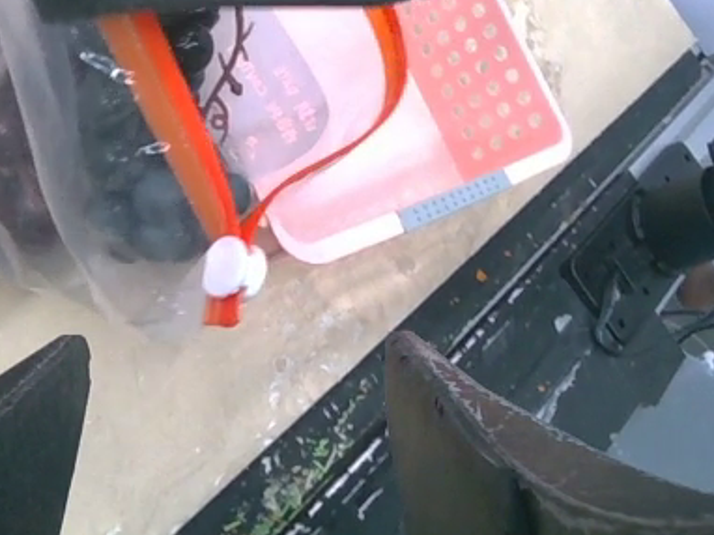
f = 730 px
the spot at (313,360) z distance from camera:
392 mm
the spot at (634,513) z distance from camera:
65 mm
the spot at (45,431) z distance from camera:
115 mm
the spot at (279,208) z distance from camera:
402 mm
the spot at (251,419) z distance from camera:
364 mm
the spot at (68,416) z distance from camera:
128 mm
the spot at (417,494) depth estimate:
123 mm
